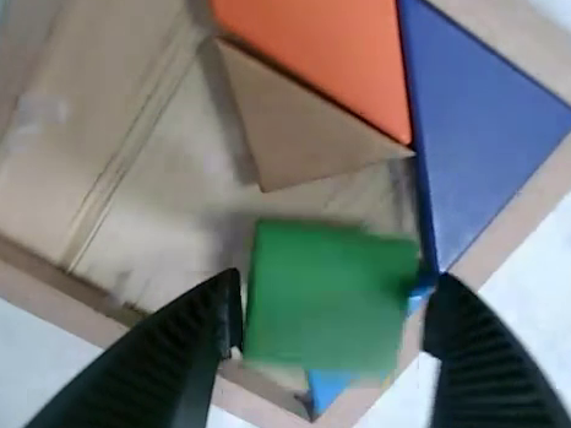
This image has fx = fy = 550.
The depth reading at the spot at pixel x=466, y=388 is 9.6 centimeters.
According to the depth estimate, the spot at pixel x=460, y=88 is 12.5 centimeters from the camera.
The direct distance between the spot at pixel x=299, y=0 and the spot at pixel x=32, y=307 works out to 10.3 centimeters.
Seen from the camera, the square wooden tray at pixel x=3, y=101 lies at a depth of 12.7 centimeters.
